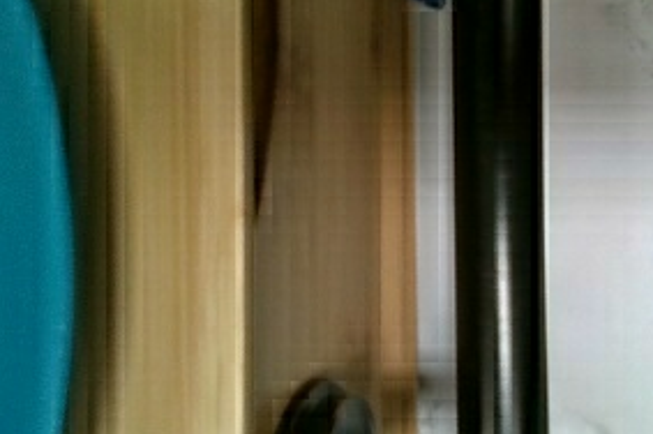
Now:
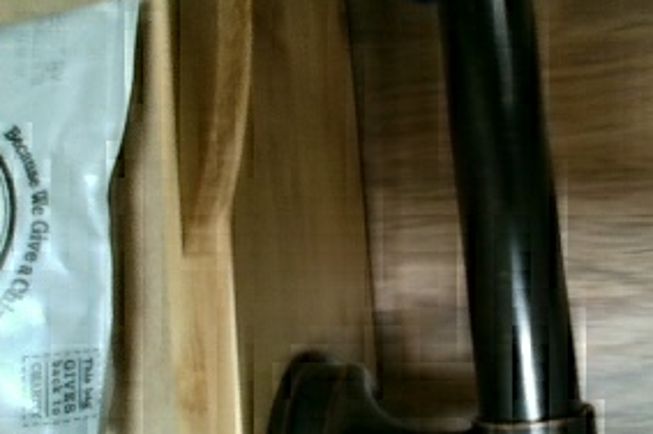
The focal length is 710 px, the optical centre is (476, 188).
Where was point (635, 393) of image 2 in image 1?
out of view
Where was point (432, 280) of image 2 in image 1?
out of view
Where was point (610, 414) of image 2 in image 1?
out of view
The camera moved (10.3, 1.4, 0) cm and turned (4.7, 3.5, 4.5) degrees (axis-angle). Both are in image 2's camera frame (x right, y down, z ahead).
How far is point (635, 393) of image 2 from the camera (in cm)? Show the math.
In image 1: out of view, so can't triangulate
Depth ≈ 20.8 cm
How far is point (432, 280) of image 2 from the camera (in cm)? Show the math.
In image 1: out of view, so can't triangulate
Depth ≈ 21.9 cm
